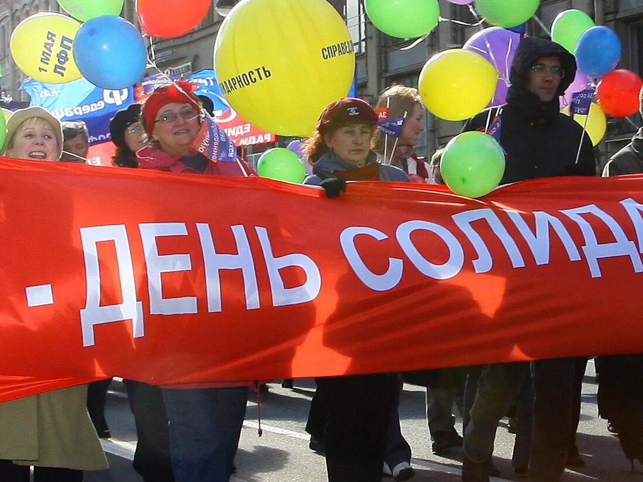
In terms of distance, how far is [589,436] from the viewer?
9.25 metres

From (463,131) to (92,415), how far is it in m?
3.16

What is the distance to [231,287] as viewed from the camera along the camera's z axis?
5.50 m

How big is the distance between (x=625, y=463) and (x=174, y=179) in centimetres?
357

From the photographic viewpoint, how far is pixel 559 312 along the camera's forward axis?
589 centimetres

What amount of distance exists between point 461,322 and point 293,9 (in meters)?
3.10

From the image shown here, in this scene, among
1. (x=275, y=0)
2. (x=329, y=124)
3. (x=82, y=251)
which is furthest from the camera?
(x=275, y=0)

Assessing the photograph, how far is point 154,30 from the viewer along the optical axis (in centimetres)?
1074

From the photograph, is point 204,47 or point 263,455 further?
point 204,47

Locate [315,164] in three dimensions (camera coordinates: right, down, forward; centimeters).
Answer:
(-3, -35, 669)

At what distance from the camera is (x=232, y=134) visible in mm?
15275

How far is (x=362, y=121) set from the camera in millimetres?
6633

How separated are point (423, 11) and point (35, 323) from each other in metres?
4.59

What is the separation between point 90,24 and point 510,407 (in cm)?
412

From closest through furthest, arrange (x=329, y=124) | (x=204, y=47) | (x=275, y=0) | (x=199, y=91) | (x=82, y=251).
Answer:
(x=82, y=251) → (x=329, y=124) → (x=275, y=0) → (x=199, y=91) → (x=204, y=47)

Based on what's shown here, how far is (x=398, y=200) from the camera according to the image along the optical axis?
596 cm

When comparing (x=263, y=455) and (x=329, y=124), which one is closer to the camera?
(x=329, y=124)

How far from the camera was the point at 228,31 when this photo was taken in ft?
27.5

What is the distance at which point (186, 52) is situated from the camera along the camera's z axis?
48033mm

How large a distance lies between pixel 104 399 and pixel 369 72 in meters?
28.6

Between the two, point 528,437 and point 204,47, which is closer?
point 528,437

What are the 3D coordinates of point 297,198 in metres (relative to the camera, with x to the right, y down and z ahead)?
(-0.09, -0.17, 5.80)

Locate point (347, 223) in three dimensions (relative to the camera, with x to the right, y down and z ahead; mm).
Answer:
(102, -69, 5799)
